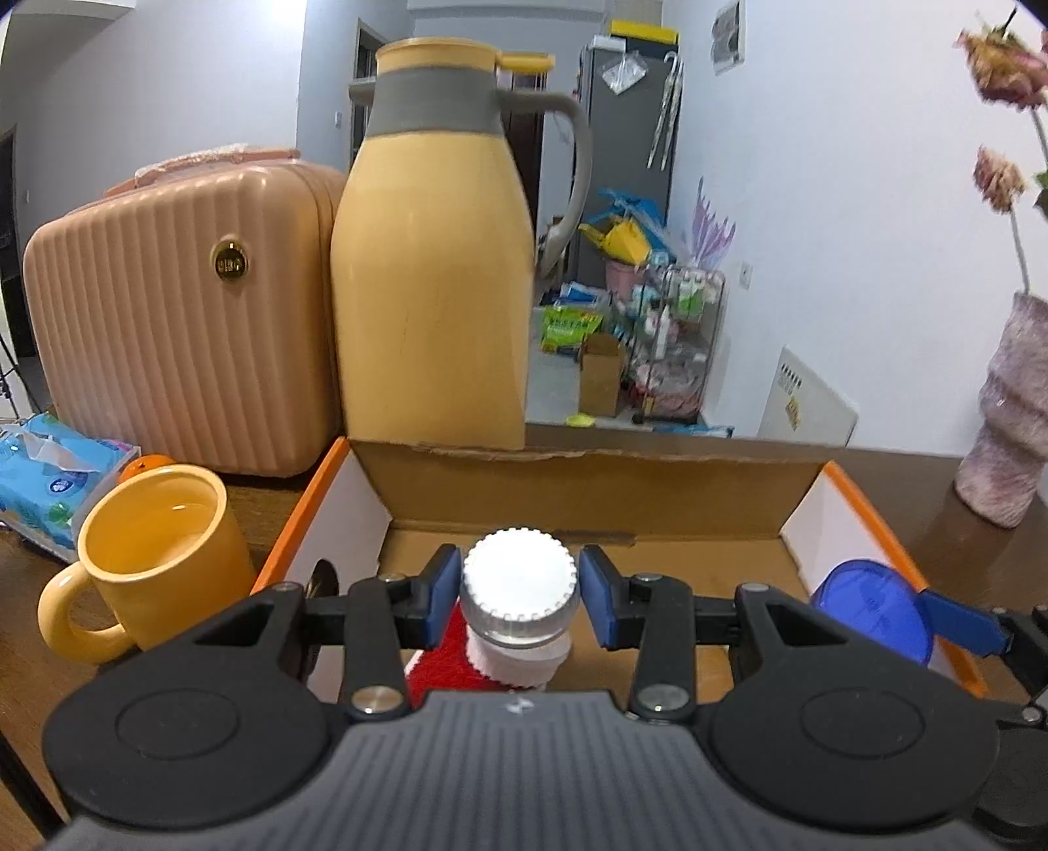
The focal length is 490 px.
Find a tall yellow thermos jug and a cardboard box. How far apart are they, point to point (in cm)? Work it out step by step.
Tall yellow thermos jug: pixel (434, 240), depth ≈ 26.2 cm
Cardboard box: pixel (602, 359), depth ≈ 197.8 cm
Gap in the image plane ≈ 43.1 cm
Depth gap = 197.8 - 26.2 = 171.6 cm
Distance = sqrt(gap in the image plane^2 + depth gap^2) = sqrt(43.1^2 + 171.6^2) = 176.9 cm
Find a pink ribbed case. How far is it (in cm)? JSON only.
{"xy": [162, 353], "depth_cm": 28.1}
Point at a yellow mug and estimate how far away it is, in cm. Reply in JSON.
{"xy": [162, 548], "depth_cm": 23.6}
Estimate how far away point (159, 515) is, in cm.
23.4
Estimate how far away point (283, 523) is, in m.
0.32
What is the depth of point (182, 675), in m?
0.05
